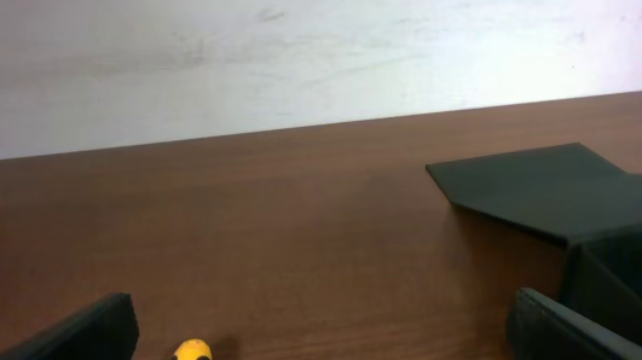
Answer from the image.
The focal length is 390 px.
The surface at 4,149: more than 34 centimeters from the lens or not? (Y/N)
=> Y.
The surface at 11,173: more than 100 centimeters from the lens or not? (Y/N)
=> N.
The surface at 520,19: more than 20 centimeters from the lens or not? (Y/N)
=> Y.
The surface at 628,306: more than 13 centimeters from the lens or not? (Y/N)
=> Y.
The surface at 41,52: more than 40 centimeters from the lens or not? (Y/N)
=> Y.
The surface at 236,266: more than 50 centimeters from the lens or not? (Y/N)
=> N.
